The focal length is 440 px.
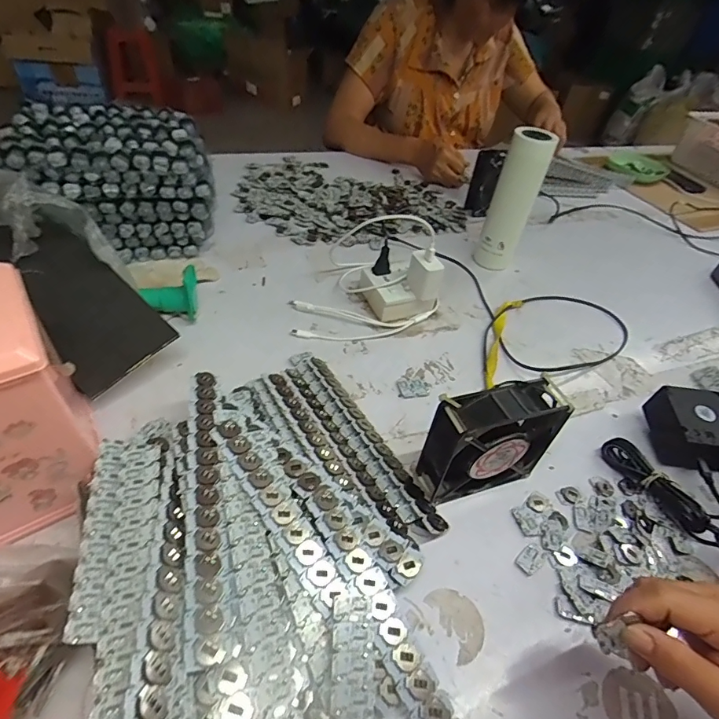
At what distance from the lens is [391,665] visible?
0.311m

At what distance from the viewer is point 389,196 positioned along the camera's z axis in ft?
2.965

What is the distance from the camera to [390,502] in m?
0.419

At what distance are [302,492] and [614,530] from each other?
0.985 feet

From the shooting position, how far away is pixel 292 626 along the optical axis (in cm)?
32.0

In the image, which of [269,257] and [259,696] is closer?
[259,696]

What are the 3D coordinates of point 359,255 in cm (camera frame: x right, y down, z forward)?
(0.0, -18.3, 76.8)

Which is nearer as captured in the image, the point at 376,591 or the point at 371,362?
the point at 376,591

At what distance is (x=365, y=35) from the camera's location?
1.051m

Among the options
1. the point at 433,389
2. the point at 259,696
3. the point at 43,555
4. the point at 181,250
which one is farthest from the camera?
the point at 181,250

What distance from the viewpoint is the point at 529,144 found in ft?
2.093

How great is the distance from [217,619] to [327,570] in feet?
0.277

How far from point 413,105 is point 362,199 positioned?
1.482 feet

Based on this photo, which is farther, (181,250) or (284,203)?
(284,203)

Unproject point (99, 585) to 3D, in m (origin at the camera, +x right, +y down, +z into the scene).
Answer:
(-0.176, 0.152, 0.295)

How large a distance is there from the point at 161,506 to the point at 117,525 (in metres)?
0.032

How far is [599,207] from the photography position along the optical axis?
3.097 ft

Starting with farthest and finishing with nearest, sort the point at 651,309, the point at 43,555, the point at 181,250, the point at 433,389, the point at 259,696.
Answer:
1. the point at 651,309
2. the point at 181,250
3. the point at 433,389
4. the point at 43,555
5. the point at 259,696

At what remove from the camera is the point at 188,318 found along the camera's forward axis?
57.8 centimetres

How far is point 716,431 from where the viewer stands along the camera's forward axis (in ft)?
1.510

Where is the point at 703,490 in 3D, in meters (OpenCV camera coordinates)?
(0.369, 0.141, 0.466)

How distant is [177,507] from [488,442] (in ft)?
0.875

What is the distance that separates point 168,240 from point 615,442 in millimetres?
664
